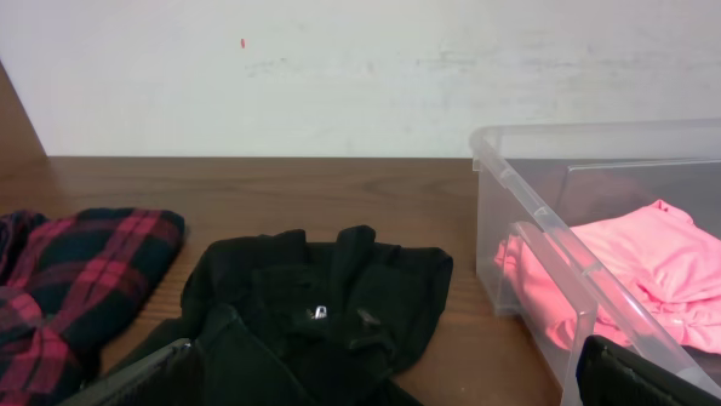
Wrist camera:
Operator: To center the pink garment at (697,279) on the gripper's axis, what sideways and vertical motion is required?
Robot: The alignment correction needed for the pink garment at (697,279) in the gripper's frame is 221 millimeters to the right and 86 millimeters down.
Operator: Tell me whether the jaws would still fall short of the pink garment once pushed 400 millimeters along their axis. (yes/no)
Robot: No.
